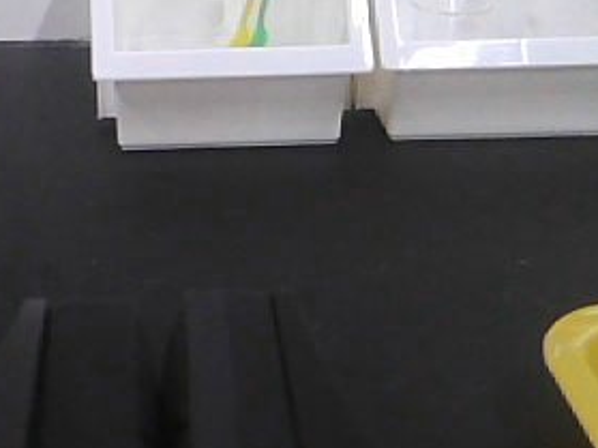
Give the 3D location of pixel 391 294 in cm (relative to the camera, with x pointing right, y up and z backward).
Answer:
(4.0, -3.1, -48.8)

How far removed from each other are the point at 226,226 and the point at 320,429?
1.458ft

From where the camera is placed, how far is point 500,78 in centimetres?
61.1

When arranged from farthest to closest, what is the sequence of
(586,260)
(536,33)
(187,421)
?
(536,33) → (586,260) → (187,421)

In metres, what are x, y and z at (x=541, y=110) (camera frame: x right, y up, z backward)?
(0.138, 0.066, -0.631)

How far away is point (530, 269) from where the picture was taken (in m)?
0.512

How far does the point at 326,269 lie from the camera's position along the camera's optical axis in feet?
1.655

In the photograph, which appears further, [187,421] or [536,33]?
[536,33]

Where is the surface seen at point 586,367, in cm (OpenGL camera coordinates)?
(9.8, -4.8, -39.2)

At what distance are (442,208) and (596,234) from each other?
0.073 metres

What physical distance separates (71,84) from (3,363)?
2.034 ft

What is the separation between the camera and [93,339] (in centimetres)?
10.5

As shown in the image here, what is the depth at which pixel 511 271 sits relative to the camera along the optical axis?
510mm

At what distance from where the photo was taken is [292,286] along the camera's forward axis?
19.28 inches

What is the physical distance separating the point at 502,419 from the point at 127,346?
32.8cm

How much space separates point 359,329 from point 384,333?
0.011 metres

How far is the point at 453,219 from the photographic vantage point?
1.814 ft

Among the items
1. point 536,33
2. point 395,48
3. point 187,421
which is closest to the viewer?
point 187,421

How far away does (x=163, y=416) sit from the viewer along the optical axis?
97mm

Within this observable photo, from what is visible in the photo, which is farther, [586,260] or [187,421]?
[586,260]

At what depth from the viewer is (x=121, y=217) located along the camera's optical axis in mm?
539

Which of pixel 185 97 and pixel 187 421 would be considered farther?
pixel 185 97

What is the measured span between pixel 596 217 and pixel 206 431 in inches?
19.53
